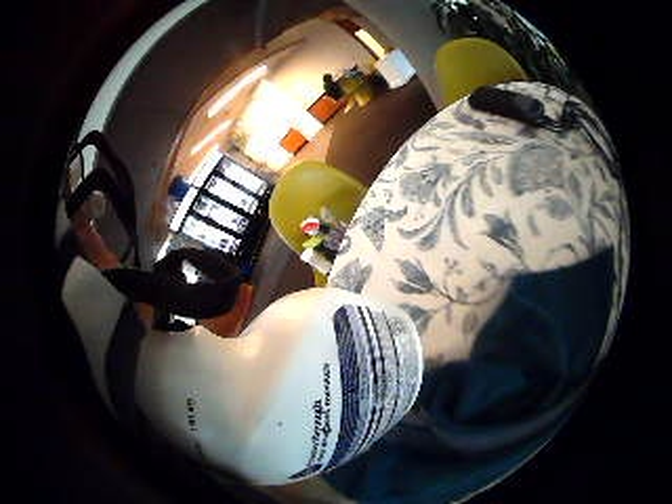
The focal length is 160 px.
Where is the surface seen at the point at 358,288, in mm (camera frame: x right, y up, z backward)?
(25, -67, -227)

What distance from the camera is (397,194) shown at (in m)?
0.245

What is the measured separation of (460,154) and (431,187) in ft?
0.252

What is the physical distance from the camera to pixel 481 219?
0.451 feet

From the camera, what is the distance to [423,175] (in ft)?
0.728

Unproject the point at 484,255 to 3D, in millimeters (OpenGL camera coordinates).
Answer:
(145, -13, -125)

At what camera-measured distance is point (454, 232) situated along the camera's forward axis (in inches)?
6.22

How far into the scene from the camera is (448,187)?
182 millimetres

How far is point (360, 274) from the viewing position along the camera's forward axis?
23.5cm

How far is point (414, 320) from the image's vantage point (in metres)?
0.152

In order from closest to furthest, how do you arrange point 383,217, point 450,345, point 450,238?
point 450,345, point 450,238, point 383,217

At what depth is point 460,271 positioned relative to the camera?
138mm

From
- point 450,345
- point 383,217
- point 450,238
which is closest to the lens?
point 450,345

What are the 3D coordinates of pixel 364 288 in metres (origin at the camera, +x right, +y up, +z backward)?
(0.033, -0.065, -0.218)

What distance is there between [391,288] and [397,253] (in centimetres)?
4.8

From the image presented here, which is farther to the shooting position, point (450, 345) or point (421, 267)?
point (421, 267)

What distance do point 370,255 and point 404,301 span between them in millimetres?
87

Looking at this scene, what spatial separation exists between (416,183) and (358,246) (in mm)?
139

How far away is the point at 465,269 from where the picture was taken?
135 millimetres

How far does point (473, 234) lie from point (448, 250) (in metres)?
0.035
